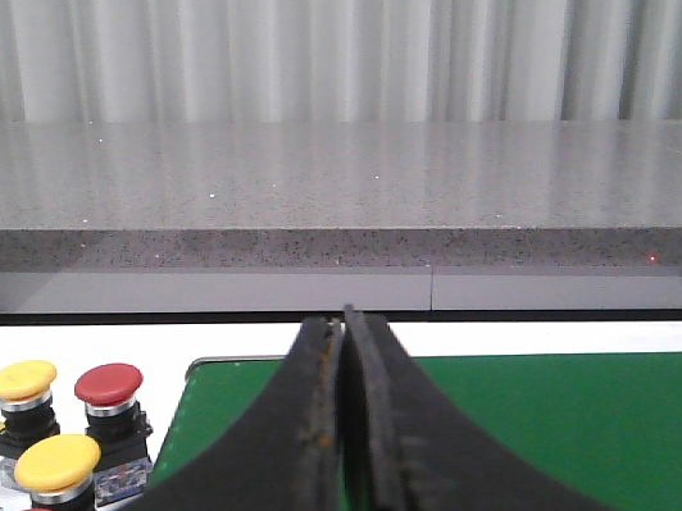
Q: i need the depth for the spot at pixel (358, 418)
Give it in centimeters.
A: about 11.5 centimeters
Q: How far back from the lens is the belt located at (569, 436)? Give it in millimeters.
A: about 338 millimeters
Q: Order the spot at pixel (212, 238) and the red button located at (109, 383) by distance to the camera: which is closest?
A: the red button located at (109, 383)
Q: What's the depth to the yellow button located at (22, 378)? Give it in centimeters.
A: about 38.3 centimeters
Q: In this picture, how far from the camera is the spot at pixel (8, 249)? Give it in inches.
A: about 22.9 inches
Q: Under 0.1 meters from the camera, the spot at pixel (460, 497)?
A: yes
